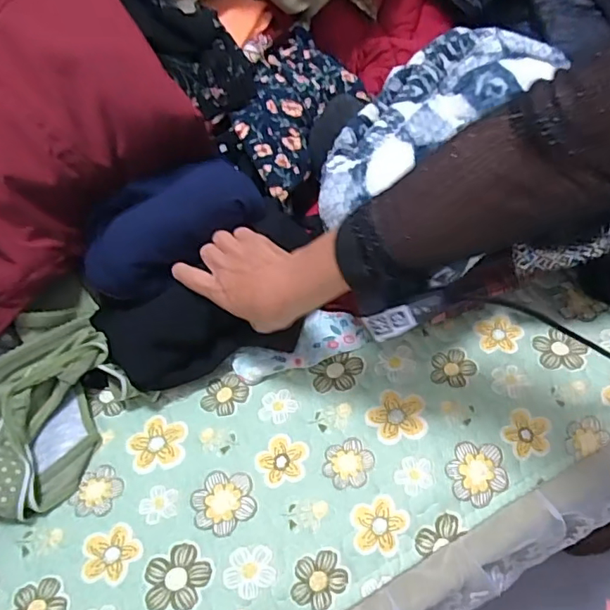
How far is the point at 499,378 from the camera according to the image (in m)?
0.48

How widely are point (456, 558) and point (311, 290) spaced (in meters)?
0.26

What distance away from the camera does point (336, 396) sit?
1.638ft

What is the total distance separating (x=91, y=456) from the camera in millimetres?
495

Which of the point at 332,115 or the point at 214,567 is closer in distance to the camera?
the point at 214,567

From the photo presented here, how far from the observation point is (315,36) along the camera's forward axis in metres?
0.71

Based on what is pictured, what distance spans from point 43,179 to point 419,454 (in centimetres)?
41.7

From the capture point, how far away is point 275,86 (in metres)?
0.59

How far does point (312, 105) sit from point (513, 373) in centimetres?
37.6

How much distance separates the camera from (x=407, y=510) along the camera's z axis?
426 millimetres

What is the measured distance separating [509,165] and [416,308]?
129mm

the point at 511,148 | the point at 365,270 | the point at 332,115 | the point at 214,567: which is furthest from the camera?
the point at 332,115

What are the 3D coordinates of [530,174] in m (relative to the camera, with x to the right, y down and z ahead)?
(0.115, -0.066, 0.255)

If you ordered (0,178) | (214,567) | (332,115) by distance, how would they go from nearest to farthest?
1. (214,567)
2. (0,178)
3. (332,115)

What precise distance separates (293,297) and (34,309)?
0.26m

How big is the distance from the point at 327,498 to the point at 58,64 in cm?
44.2

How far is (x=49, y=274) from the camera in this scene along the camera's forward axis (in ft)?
1.69

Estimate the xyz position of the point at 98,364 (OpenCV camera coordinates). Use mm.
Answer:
(-195, 59, 511)

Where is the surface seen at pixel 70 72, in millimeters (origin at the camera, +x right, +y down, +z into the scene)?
(-199, -199, 481)

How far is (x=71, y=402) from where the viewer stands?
0.51 meters

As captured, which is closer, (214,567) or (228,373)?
(214,567)

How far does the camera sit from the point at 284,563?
41.4 centimetres

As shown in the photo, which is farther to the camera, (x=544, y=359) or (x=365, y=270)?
(x=544, y=359)
